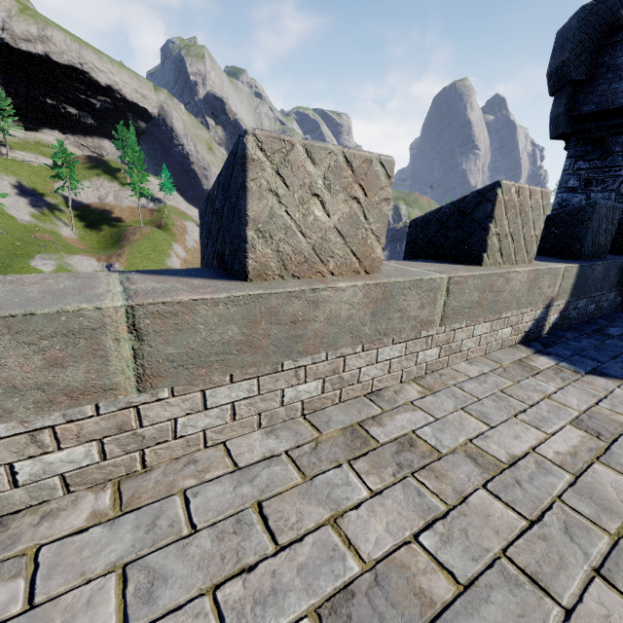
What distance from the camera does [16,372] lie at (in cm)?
143

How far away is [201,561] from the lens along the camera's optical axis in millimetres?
1416

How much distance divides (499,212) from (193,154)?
8450 cm

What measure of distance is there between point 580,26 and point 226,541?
14282 millimetres

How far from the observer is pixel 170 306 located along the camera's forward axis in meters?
1.71

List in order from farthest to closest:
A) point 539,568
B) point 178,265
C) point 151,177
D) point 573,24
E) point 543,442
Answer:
1. point 151,177
2. point 178,265
3. point 573,24
4. point 543,442
5. point 539,568

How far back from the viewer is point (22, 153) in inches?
2175

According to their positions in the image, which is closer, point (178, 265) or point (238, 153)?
point (238, 153)

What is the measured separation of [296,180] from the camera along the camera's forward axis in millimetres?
2188

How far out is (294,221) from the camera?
227 centimetres

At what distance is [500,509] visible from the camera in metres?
1.79

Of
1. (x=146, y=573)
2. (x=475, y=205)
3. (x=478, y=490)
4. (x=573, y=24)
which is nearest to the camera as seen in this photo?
(x=146, y=573)

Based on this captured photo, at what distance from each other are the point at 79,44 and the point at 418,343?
278 feet

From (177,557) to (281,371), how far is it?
115cm

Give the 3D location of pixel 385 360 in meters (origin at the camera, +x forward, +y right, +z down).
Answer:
(2.87, 0.69, 0.45)

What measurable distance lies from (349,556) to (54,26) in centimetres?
8590

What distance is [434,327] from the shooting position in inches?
123

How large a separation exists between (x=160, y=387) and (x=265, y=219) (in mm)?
1261

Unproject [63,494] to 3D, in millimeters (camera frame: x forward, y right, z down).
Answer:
(1702, -1354, 1003)

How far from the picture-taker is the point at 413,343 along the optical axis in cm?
302

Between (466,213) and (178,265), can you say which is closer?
(466,213)

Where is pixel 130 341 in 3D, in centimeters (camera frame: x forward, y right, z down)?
(166, -96, 16)

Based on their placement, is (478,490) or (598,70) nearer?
(478,490)
